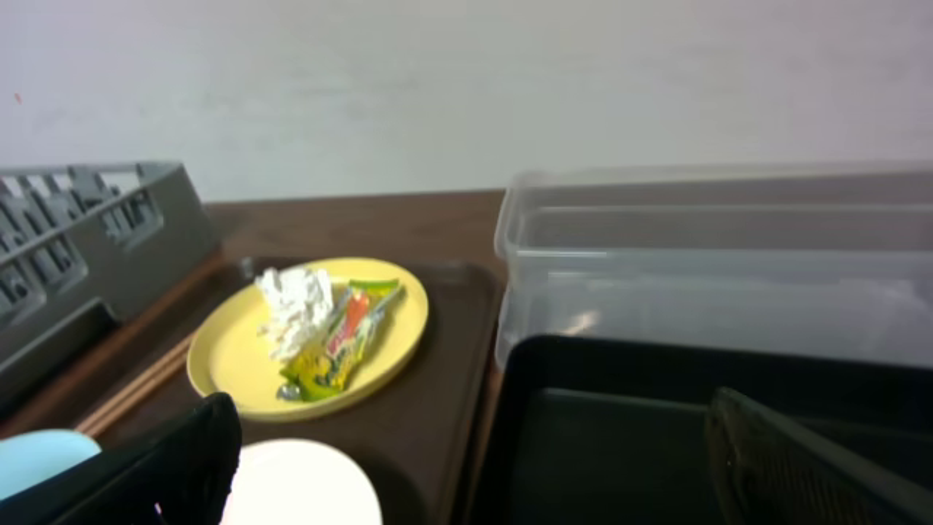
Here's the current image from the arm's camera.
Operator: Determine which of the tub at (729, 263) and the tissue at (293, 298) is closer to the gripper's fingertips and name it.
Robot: tub
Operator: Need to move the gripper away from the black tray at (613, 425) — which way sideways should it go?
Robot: left
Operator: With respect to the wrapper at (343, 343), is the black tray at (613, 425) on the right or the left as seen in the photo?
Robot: right
